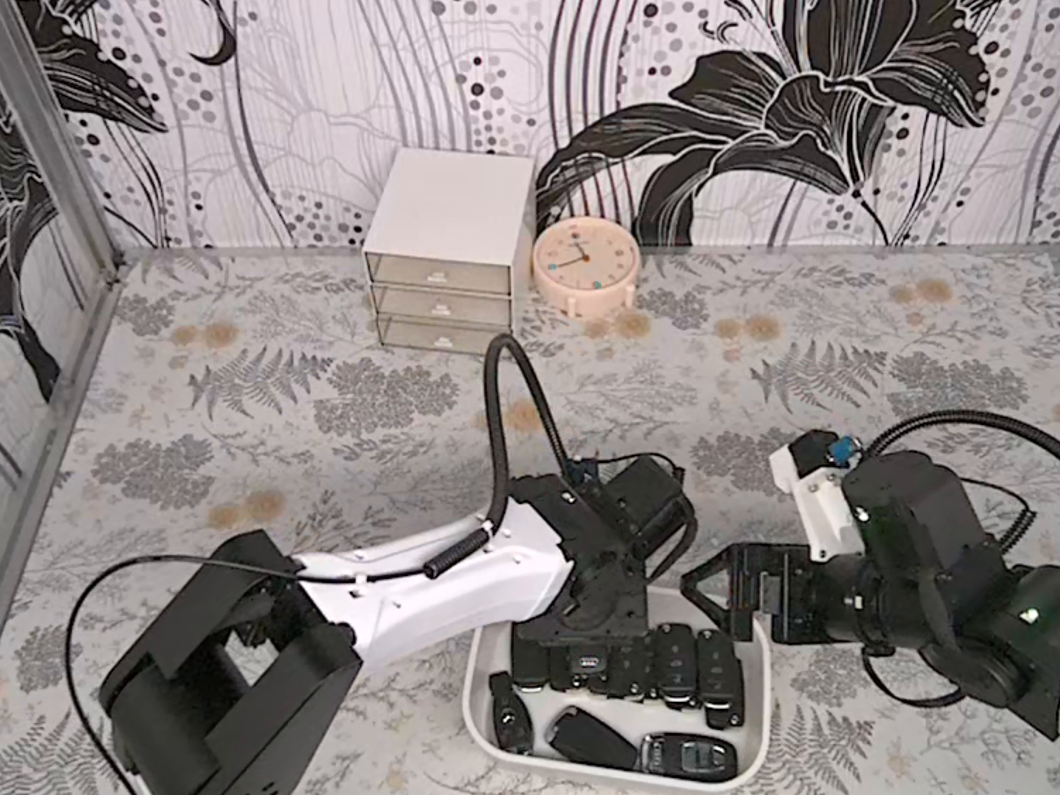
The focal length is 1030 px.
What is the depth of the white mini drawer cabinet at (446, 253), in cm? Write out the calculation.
True size ≈ 22.8 cm
Endpoints: (430, 355), (463, 151)
Size in pixels = √((463 − 430)² + (355 − 151)²) = 207 px
Distance from the camera = focal length × true size ÷ size in pixels = 1030 × 22.8 ÷ 207 = 113.4 cm
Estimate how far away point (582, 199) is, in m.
1.223
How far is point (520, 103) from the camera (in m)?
1.119
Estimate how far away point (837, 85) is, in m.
1.106
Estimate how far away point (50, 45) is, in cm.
106.1
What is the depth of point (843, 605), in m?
0.676
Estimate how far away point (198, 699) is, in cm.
49.7
